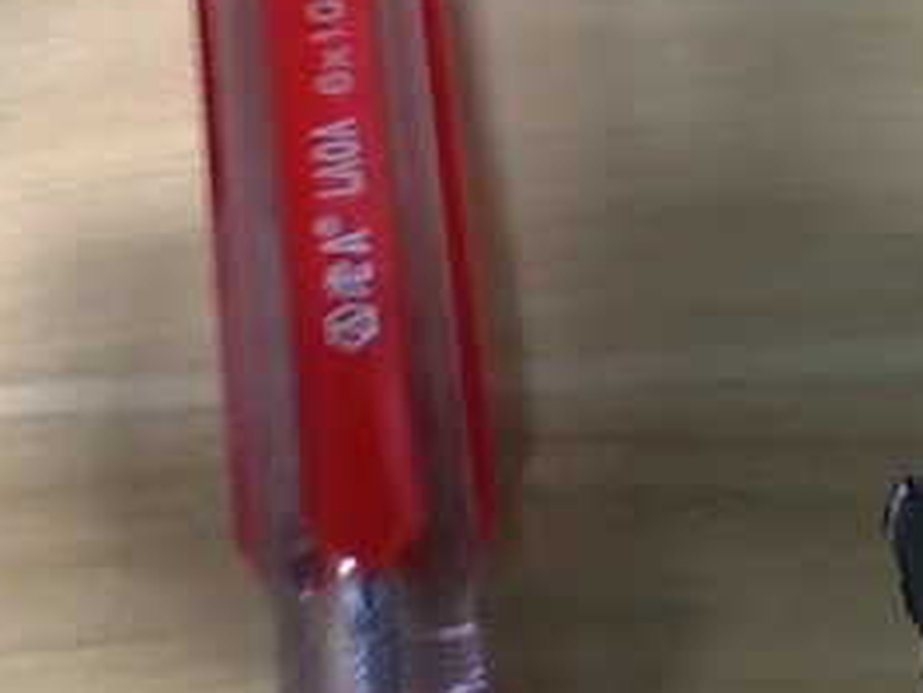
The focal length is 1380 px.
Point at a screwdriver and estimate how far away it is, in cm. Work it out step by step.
Pixel: (336, 148)
Opposite edges: (252, 560), (484, 537)
Apparent size = √((484 - 252)² + (560 - 537)²) = 233 px
Real size ≈ 2.0 cm
Depth = focal length × real size / apparent size = 1380 × 2.0 / 233 = 11.8 cm
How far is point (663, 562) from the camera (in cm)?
12.5
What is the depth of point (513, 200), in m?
0.136
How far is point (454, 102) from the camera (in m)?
0.139
